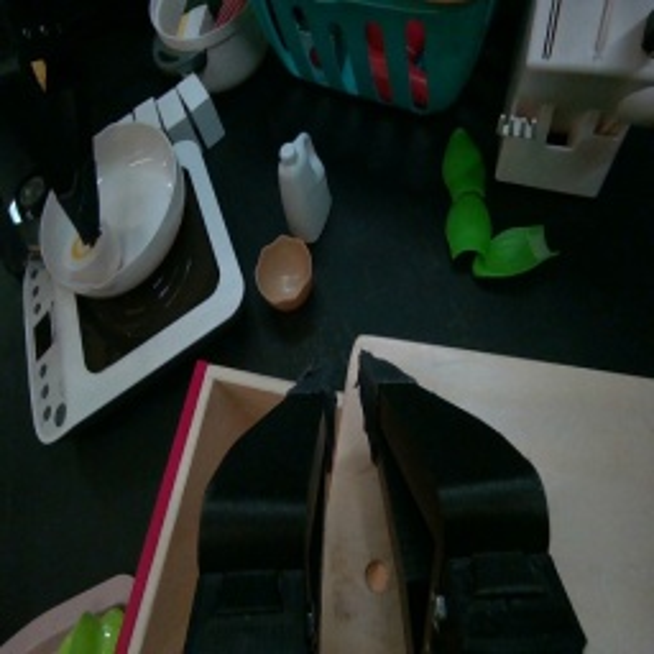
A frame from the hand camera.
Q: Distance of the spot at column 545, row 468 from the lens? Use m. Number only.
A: 0.151
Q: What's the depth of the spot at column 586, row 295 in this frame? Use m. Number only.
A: 0.275
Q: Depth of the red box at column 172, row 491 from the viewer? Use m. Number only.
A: 0.197
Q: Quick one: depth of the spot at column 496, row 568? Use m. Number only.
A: 0.070
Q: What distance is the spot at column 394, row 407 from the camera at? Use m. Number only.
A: 0.102
